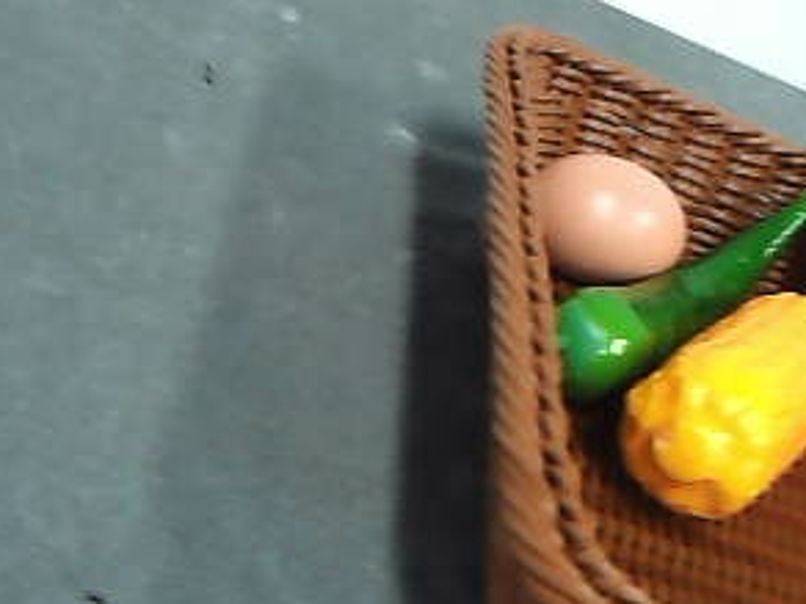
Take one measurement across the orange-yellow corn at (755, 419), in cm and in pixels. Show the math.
Actual span ≈ 4.4 cm
Edges: (690, 342), (793, 465)
Apparent span = sqrt((793 - 690)^2 + (465 - 342)^2) = 160 px
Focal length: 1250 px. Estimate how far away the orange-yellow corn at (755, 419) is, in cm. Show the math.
Depth = focal length * actual span / apparent span = 1250 * 4.4 / 160 = 34.4 cm
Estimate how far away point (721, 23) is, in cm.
77.5
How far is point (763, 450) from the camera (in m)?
0.33
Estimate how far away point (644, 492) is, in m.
0.36
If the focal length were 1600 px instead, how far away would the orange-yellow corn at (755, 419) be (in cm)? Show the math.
Depth = focal length * actual span / apparent span = 1600 * 4.4 / 160 = 44.0 cm
